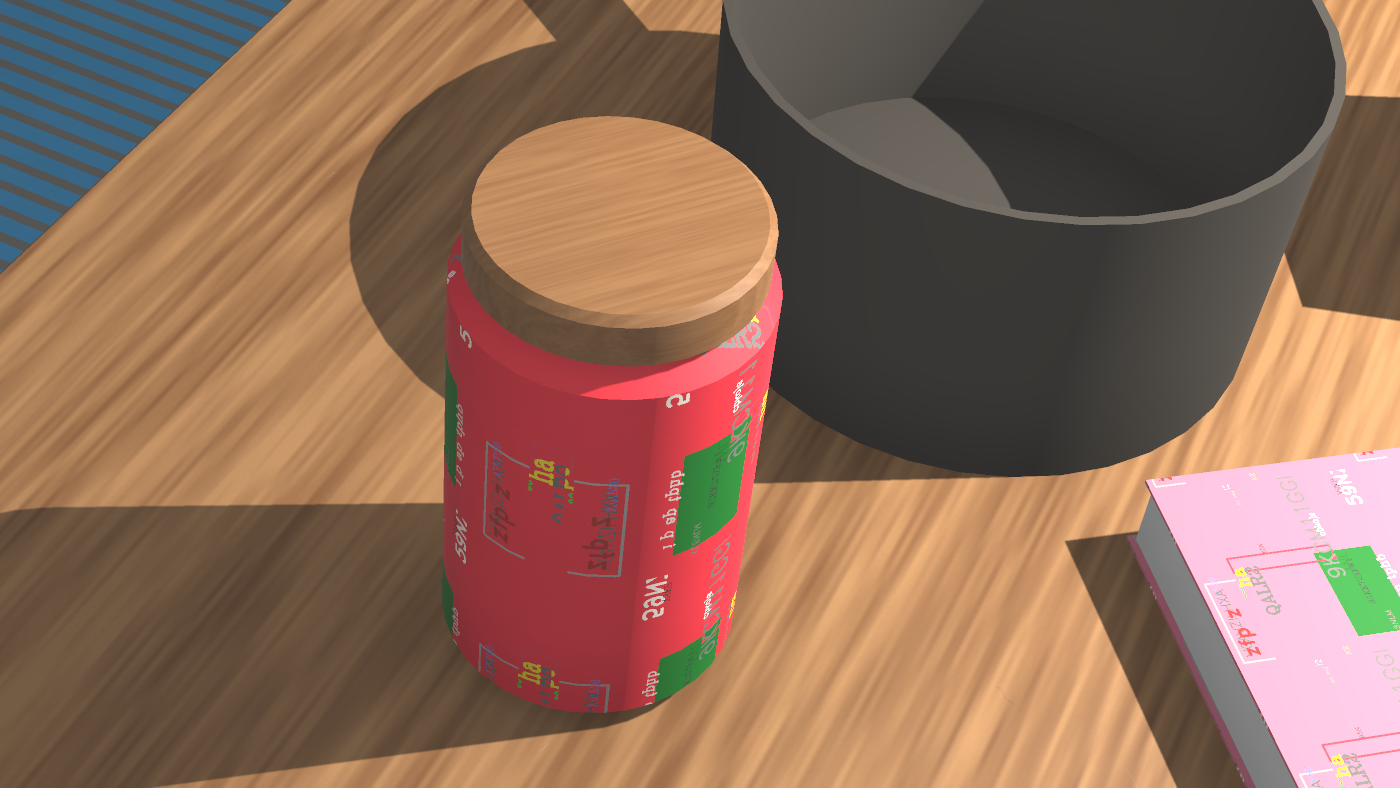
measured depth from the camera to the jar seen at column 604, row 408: 49 centimeters
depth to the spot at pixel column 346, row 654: 58 centimeters
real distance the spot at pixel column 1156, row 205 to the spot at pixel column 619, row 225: 28 centimeters
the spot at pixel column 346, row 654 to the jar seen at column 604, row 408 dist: 13 centimeters
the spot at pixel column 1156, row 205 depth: 72 centimeters
